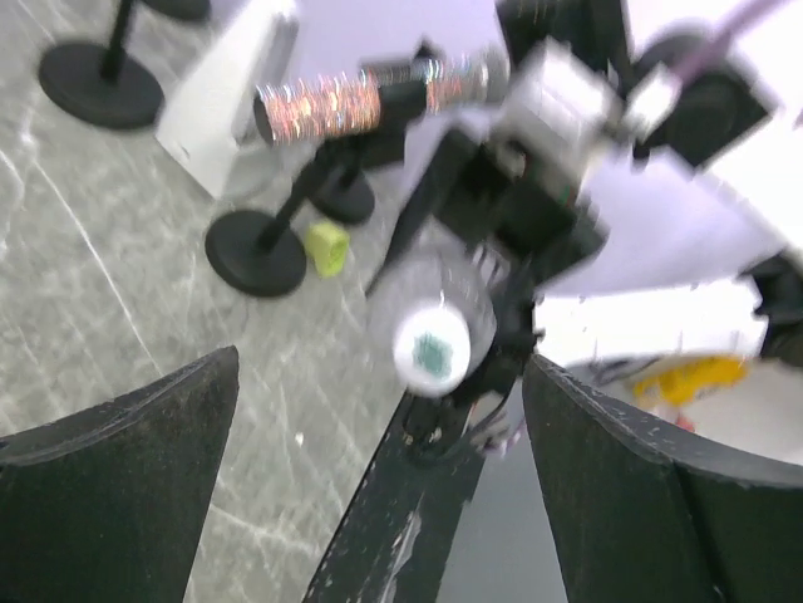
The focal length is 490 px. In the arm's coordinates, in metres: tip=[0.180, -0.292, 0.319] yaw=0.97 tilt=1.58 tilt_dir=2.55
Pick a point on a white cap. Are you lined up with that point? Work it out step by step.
White cap: at (430, 342)
Spot straight below the gripper: (142, 555)
Gap right in the picture ≈ 0.025 m
Gap up in the picture ≈ 0.022 m
Picture right, in the arm's axes = (cos(yaw), sin(yaw)) = (cos(0.97), sin(0.97)) = (0.565, 0.825)
Picture up, in the arm's axes = (-sin(yaw), cos(yaw)) = (-0.825, 0.565)
Move = gap right · picture right + gap up · picture up = 0.025 · (0.565, 0.825) + 0.022 · (-0.825, 0.565) = (-0.004, 0.033) m
Goal = tip + move = (0.180, -0.292) + (-0.004, 0.033) = (0.176, -0.259) m
Length of the move = √((-0.004)² + 0.033²) = 0.033 m
Lined up (within 0.02 m)? 0.033 ≥ 0.02, so no
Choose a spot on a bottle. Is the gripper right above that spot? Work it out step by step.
Bottle: at (430, 310)
Spot straight below the gripper: (142, 555)
Gap right in the picture ≈ 0.022 m
Gap up in the picture ≈ 0.031 m
Picture right, in the arm's axes = (cos(yaw), sin(yaw)) = (cos(0.97), sin(0.97)) = (0.565, 0.825)
Picture up, in the arm's axes = (-sin(yaw), cos(yaw)) = (-0.825, 0.565)
Move = gap right · picture right + gap up · picture up = 0.022 · (0.565, 0.825) + 0.031 · (-0.825, 0.565) = (-0.013, 0.036) m
Goal = tip + move = (0.180, -0.292) + (-0.013, 0.036) = (0.167, -0.256) m
Length of the move = √((-0.013)² + 0.036²) = 0.038 m
Lined up (within 0.02 m)? 0.038 ≥ 0.02, so no
